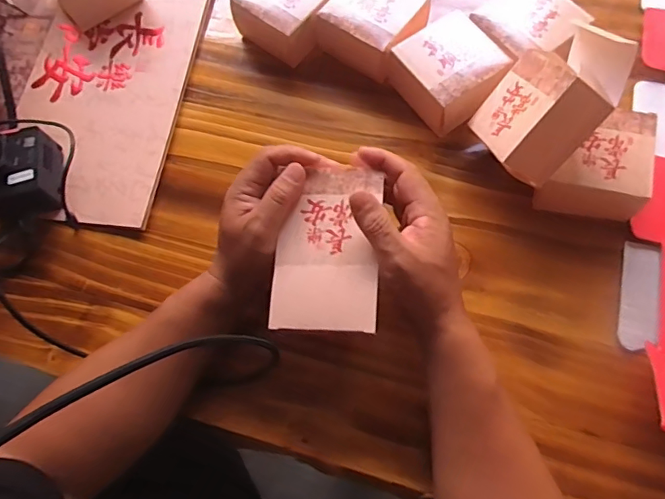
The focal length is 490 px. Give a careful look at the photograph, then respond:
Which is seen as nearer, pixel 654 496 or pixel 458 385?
pixel 458 385

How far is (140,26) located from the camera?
59.8 cm

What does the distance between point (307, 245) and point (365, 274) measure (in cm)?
5.4

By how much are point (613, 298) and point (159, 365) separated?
40.8cm

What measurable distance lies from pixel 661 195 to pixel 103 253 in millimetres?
553

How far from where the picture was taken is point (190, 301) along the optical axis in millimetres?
404

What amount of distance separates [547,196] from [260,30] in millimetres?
345

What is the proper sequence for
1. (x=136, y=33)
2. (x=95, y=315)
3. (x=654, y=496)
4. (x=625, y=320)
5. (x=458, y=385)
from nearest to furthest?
1. (x=458, y=385)
2. (x=654, y=496)
3. (x=625, y=320)
4. (x=95, y=315)
5. (x=136, y=33)

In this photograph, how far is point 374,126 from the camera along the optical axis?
0.532 m

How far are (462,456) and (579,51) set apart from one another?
35.8 centimetres

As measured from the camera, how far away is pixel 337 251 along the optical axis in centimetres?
37.9

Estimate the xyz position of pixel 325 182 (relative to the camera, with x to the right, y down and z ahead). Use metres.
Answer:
(-0.006, -0.055, 0.399)

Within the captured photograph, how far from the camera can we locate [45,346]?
19.11 inches

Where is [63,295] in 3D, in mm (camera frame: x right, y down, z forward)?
(-275, 47, 498)

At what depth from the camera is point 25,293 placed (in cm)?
49.1

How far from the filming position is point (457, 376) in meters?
0.353

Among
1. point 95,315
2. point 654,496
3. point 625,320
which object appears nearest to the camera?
point 654,496

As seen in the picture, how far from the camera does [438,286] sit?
355mm

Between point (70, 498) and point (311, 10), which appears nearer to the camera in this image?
point (70, 498)

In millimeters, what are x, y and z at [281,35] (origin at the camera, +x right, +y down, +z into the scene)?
(-54, -224, 513)

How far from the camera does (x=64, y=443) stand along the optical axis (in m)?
0.384

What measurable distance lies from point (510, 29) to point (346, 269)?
308 millimetres

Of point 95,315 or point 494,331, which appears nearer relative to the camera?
point 494,331
